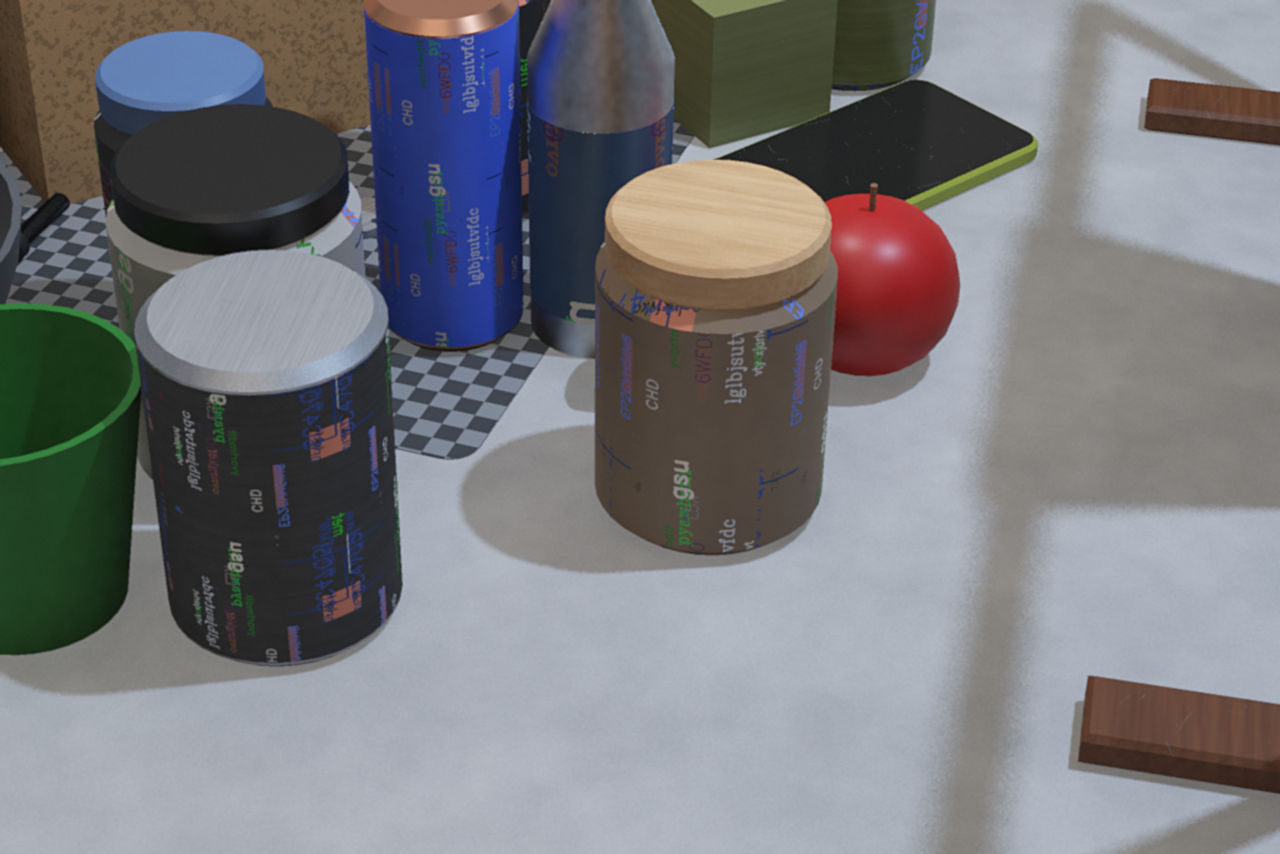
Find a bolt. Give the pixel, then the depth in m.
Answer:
(41, 221), 0.945 m

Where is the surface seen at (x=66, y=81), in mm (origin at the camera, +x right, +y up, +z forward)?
(-223, 134, 942)

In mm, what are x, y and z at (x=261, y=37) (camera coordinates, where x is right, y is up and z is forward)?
(-153, 157, 979)

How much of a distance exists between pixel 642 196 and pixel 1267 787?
10.28 inches

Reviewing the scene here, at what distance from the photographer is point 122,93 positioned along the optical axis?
81.2 cm

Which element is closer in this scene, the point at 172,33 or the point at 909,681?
the point at 909,681

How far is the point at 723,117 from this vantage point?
1011 millimetres

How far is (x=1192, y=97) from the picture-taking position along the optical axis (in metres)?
1.035

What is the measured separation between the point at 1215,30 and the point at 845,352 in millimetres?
360

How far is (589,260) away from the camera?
0.862m

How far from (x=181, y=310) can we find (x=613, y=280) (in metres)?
0.135

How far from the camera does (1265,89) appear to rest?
1068 millimetres

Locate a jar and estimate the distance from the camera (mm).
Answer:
(713, 356), 742 mm

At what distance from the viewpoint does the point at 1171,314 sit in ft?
3.012

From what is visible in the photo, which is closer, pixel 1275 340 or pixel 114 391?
pixel 114 391

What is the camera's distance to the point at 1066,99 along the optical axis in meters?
1.058

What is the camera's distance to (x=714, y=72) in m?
0.996

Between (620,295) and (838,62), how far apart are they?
332 mm

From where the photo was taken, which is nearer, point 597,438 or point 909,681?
point 909,681
